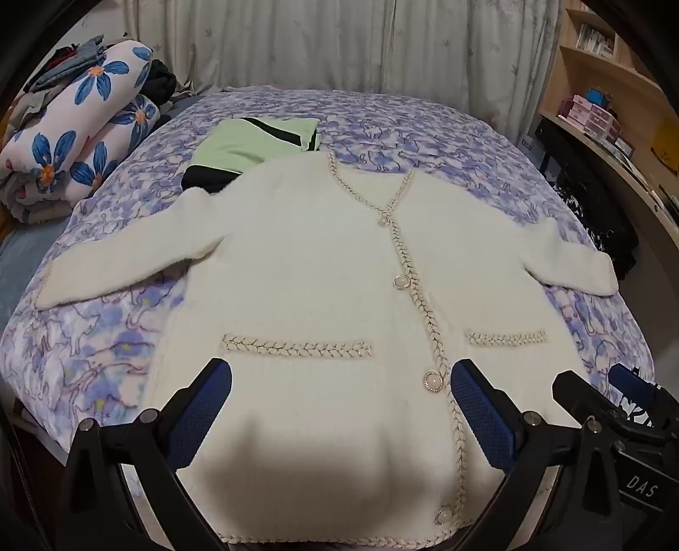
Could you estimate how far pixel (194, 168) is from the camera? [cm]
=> 43.4 cm.
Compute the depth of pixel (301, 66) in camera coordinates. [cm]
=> 100.8 cm.
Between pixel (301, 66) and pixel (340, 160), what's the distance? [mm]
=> 1019 mm.
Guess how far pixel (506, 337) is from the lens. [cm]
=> 27.1 cm.
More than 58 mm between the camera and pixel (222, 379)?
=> Yep.
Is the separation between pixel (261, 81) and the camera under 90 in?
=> Yep.
